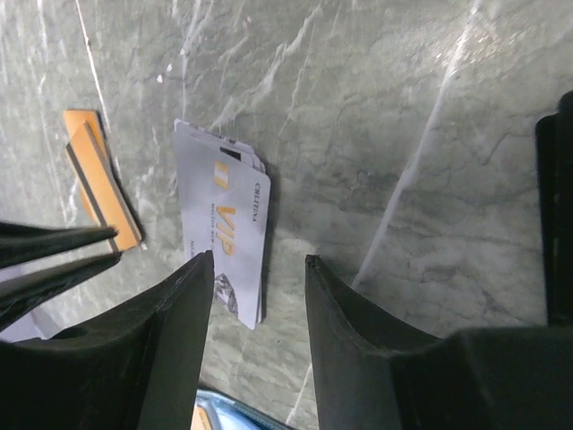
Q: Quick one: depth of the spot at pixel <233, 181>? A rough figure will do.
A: about 0.16 m
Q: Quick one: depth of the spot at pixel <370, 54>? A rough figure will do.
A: about 0.11 m
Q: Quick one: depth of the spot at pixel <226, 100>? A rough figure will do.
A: about 0.15 m
